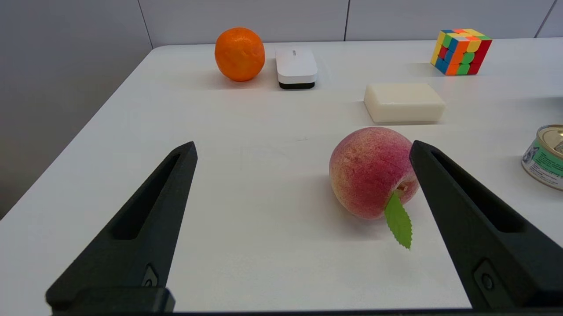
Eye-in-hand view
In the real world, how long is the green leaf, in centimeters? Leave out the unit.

3.5

